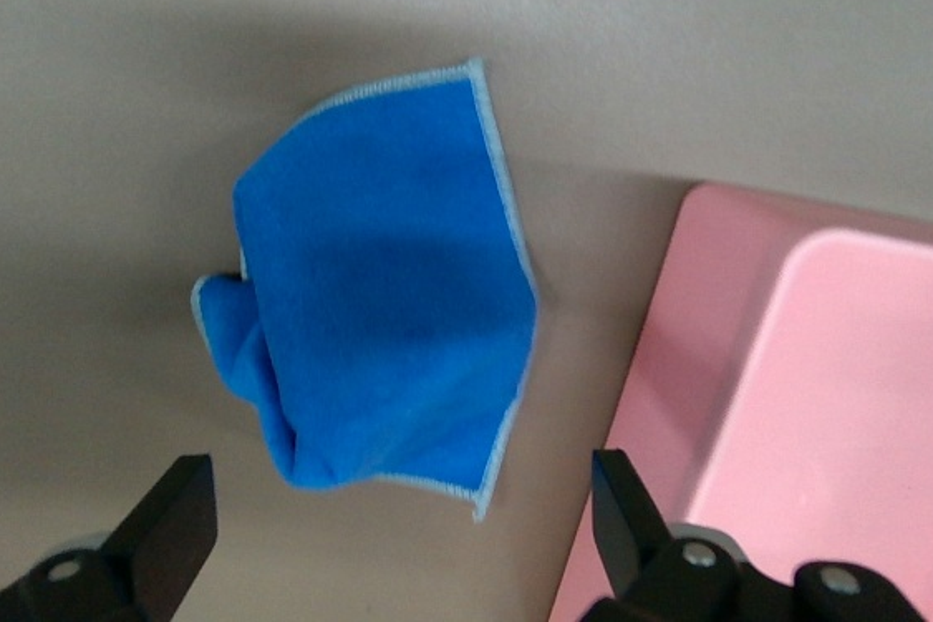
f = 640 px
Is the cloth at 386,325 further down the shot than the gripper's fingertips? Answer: No.
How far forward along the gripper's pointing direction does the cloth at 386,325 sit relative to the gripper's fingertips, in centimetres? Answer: Moving straight along its axis, the tool tip reaches the level of the cloth at 386,325 after 9.5 centimetres.
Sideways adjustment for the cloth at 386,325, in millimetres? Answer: I need to move sideways to line up with the cloth at 386,325, and the move is 13 millimetres to the left.
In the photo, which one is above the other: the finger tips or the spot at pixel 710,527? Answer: In the photo, the finger tips are above the spot at pixel 710,527.
